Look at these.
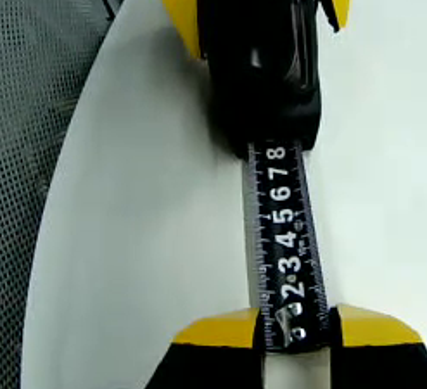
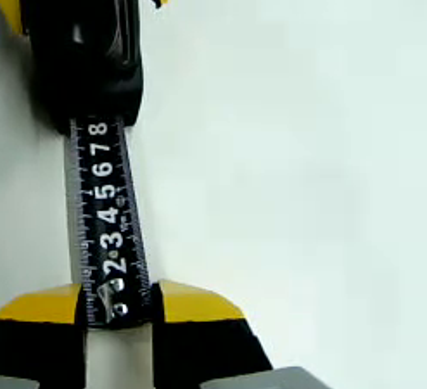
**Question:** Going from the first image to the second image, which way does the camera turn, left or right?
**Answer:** right

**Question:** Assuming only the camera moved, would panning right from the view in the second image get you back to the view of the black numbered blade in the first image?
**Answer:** no

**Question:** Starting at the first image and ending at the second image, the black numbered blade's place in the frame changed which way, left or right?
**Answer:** left

